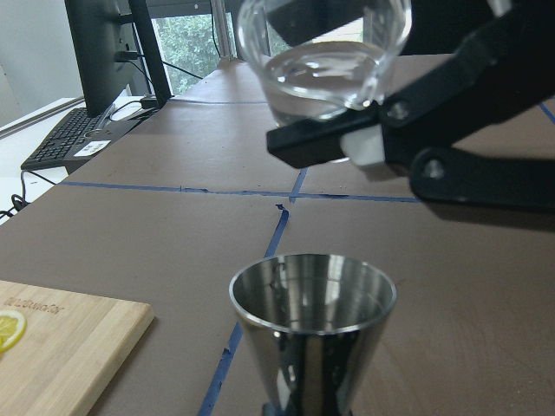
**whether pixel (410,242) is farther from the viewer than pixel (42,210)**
No

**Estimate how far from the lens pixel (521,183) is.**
9.3cm

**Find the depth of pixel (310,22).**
13.3cm

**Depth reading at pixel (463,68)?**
10.8cm

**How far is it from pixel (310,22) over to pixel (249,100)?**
84.3cm

